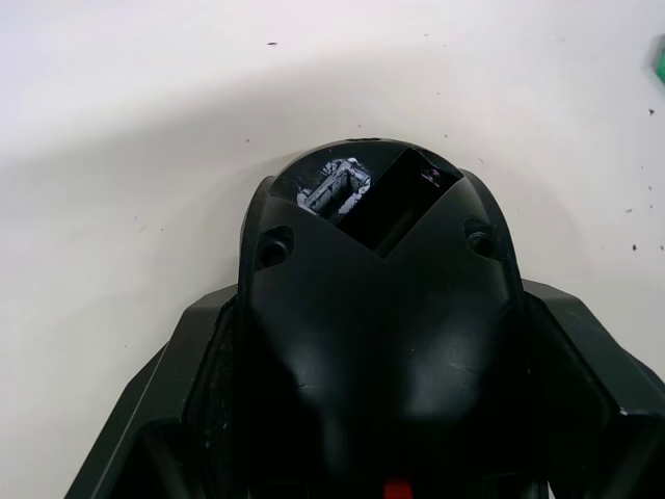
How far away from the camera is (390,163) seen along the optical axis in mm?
94

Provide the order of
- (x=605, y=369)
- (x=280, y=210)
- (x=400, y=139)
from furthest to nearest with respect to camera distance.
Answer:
(x=400, y=139), (x=280, y=210), (x=605, y=369)

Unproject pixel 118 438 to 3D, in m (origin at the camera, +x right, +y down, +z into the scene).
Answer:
(-0.030, 0.026, 0.056)

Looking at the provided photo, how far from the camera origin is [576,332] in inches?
2.64

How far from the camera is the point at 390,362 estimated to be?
0.07 m

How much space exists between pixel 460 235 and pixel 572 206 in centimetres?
5.9

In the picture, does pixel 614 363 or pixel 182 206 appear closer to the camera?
pixel 614 363

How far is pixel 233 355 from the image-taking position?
0.246 ft

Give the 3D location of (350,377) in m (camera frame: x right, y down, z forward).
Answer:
(0.003, 0.022, 0.070)

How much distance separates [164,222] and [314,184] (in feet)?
0.17

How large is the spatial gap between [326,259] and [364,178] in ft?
0.08

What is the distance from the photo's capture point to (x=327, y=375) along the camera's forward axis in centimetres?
6.9

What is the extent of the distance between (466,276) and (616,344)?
1.03 inches

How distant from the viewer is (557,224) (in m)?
0.12

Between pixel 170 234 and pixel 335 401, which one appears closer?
pixel 335 401

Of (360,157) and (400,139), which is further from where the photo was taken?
(400,139)

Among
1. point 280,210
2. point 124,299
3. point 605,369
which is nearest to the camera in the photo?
point 605,369

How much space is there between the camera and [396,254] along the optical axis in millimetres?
80

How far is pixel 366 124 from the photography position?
0.14m

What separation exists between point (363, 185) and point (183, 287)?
5.5 centimetres

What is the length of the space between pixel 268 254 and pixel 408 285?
0.03m

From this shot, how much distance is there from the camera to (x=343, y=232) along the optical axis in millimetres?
87

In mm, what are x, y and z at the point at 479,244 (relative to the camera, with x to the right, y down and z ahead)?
(30, -1, 85)
